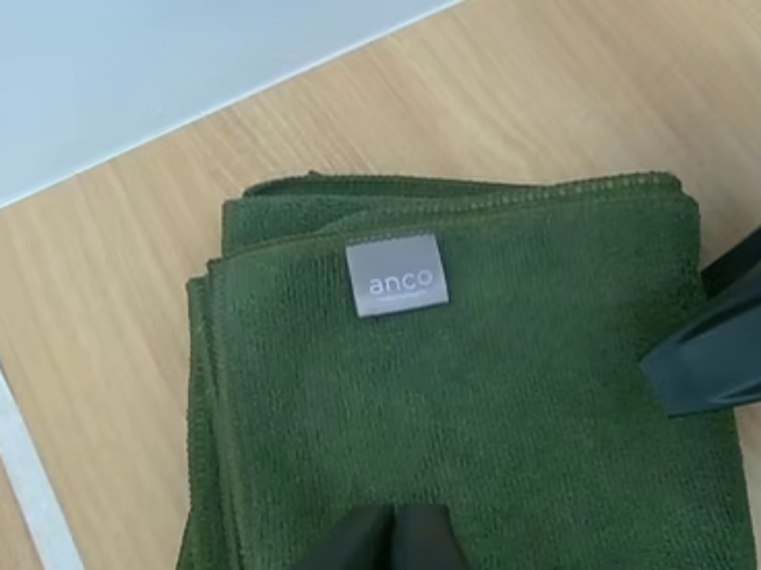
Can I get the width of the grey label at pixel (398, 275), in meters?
roughly 0.031 meters
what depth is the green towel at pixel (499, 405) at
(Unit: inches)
roughly 10.6 inches
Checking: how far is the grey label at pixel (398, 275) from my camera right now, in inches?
roughly 10.9 inches
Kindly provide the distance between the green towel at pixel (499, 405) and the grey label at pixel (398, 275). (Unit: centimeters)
roughly 5.7 centimeters
